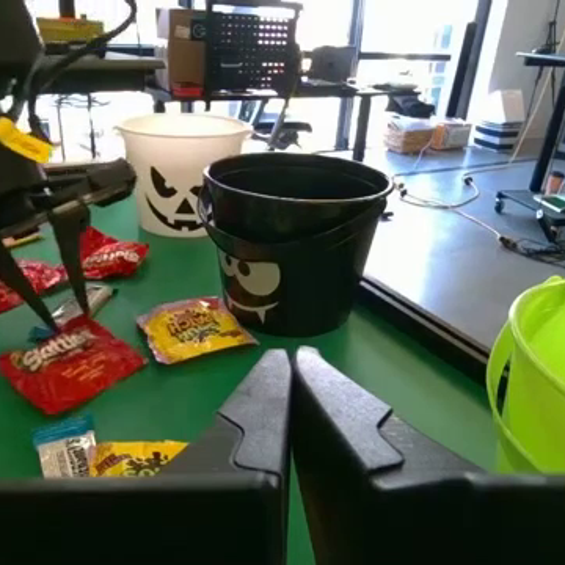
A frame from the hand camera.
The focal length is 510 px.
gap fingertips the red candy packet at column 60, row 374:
26.7 centimeters
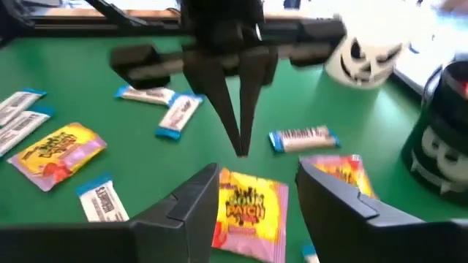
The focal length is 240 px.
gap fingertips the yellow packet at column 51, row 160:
26.0 centimeters
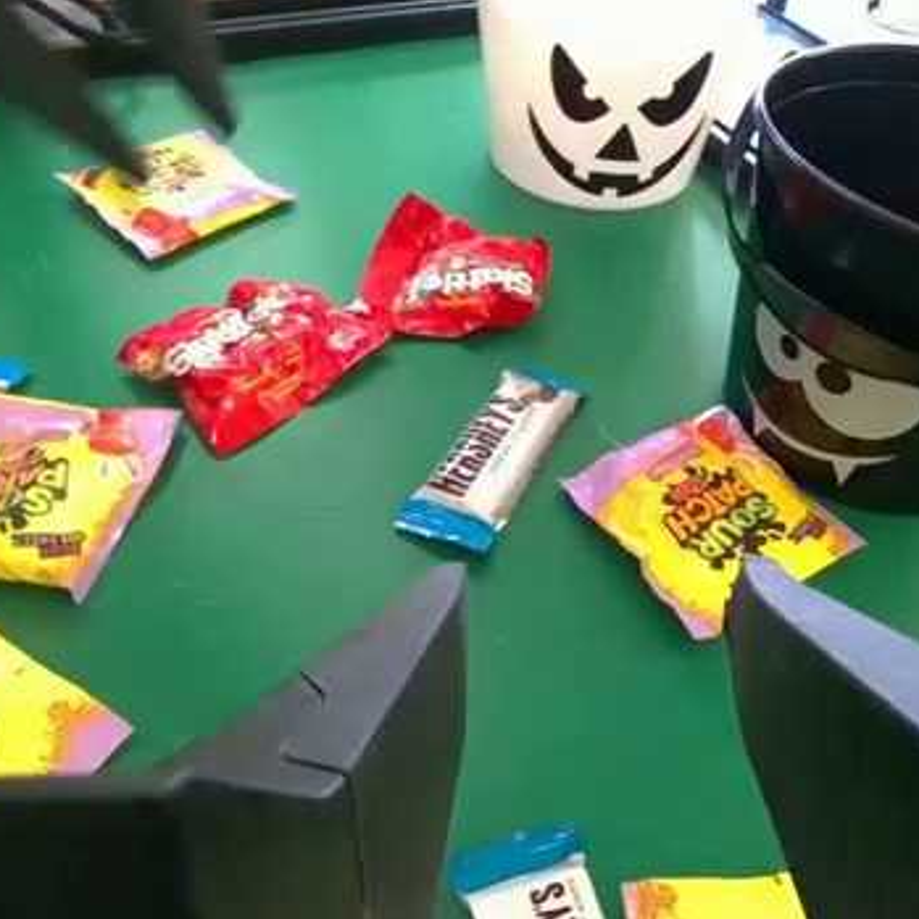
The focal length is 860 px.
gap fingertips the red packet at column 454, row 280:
27.1 centimeters
